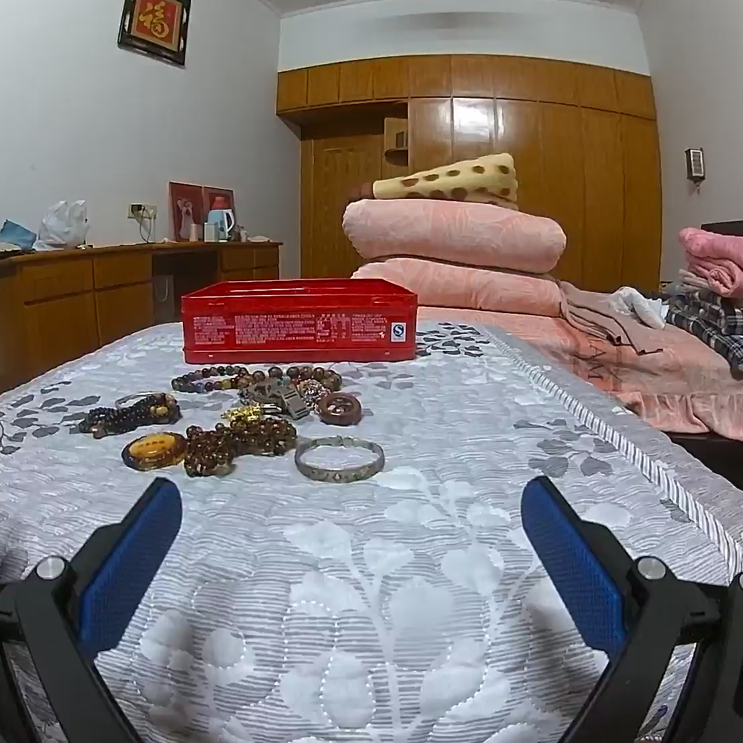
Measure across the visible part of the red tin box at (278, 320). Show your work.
Real size ≈ 23.6 cm
Edge pixels: (184, 322), (415, 319)
Size in the image = √((415 - 184)² + (322 - 319)²) = 231 px
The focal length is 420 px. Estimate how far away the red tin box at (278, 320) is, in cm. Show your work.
Depth = focal length · real size / size in the image = 420 · 23.6 / 231 = 42.9 cm
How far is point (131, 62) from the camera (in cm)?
180.6
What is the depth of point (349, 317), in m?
0.410
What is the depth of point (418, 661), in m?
0.101
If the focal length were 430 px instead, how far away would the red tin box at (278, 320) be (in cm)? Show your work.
Depth = focal length · real size / size in the image = 430 · 23.6 / 231 = 43.9 cm
